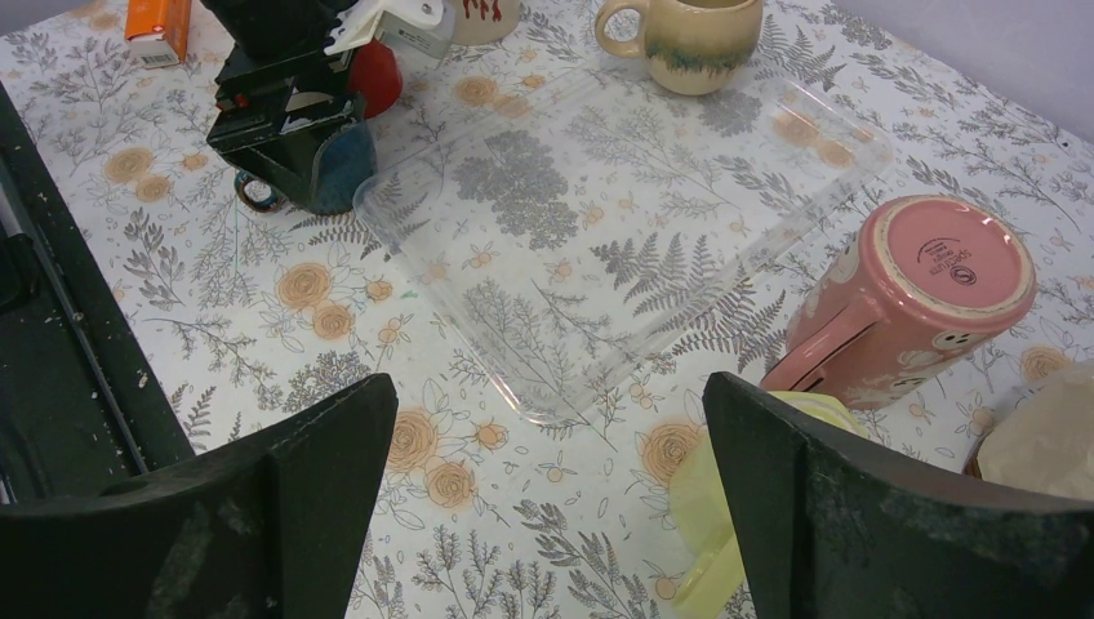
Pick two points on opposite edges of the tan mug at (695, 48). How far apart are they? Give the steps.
Real span ≈ 12.6 cm
Edge pixels: (603, 48), (755, 48)
Span in pixels = 755 − 603 = 152 px
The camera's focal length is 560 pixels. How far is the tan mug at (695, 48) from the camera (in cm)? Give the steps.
Distance = focal length × real span ÷ span in pixels = 560 × 12.6 ÷ 152 = 46.4 cm
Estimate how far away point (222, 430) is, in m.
0.360
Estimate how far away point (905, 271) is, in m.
0.278
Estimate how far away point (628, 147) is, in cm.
47.6
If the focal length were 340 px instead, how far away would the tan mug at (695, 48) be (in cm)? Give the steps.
Distance = focal length × real span ÷ span in pixels = 340 × 12.6 ÷ 152 = 28.2 cm
